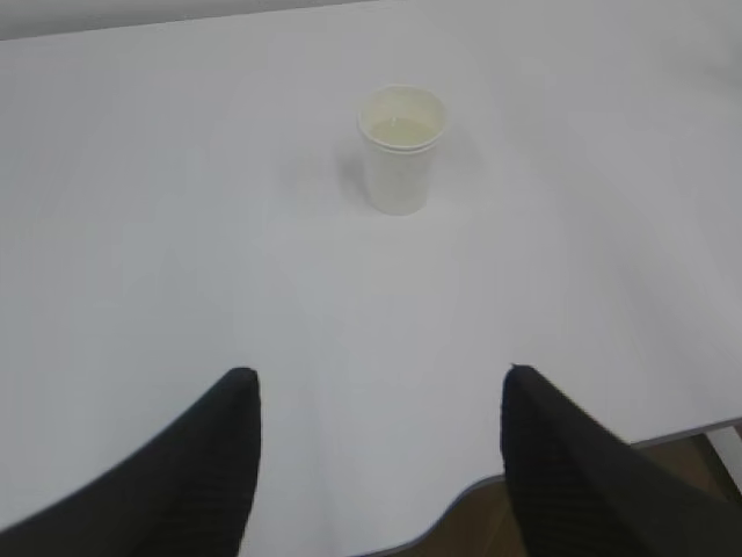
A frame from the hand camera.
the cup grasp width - 5.2 cm.
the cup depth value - 45.8 cm.
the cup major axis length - 10.0 cm.
